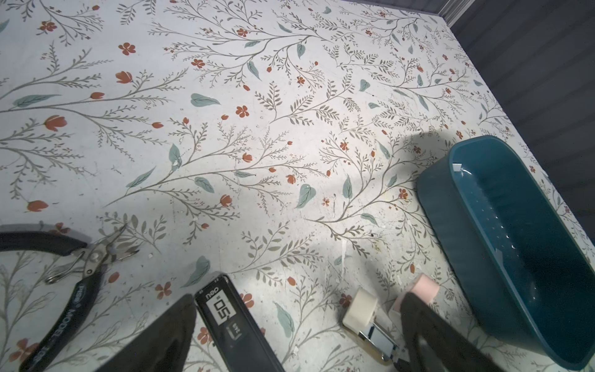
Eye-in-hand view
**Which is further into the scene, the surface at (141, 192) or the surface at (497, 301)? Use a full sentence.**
Of the surface at (141, 192) and the surface at (497, 301), the camera is farther from the surface at (497, 301).

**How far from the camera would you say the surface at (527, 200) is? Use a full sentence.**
The surface at (527, 200) appears at a camera distance of 299 millimeters.

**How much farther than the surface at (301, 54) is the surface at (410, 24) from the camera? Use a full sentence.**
From the camera, the surface at (410, 24) is more distant than the surface at (301, 54) by 155 millimeters.

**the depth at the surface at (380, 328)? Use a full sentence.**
The surface at (380, 328) has a depth from the camera of 220 millimeters.

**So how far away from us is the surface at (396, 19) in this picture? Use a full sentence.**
From the viewpoint of this photo, the surface at (396, 19) is 474 millimeters away.

